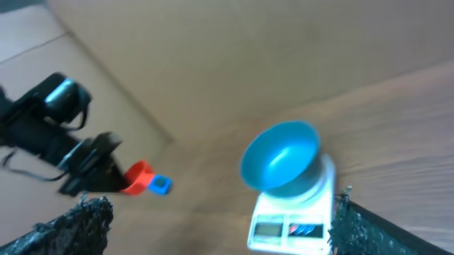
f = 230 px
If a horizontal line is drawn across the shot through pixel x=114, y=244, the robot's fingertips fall above it.
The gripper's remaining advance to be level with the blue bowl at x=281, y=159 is 14.3in.
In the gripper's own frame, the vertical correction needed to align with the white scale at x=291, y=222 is 10.1in down.
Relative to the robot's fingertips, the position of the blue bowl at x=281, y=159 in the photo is higher.
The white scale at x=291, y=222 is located 14.3in from the end effector's fingertips.
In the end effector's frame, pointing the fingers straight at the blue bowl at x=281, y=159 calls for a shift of 4.8in right and 8.1in down.
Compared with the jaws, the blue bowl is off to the right.
